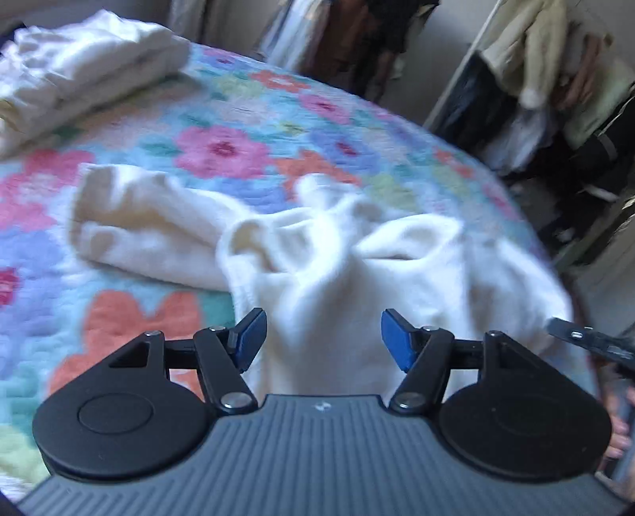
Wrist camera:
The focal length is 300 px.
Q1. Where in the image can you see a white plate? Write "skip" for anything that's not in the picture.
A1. skip

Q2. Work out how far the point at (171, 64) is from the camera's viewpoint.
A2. 18.9 inches.

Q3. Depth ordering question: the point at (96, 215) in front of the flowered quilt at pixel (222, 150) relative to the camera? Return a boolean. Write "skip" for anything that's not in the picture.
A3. True

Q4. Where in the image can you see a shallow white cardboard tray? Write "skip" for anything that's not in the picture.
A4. skip

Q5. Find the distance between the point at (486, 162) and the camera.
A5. 48.4 inches.

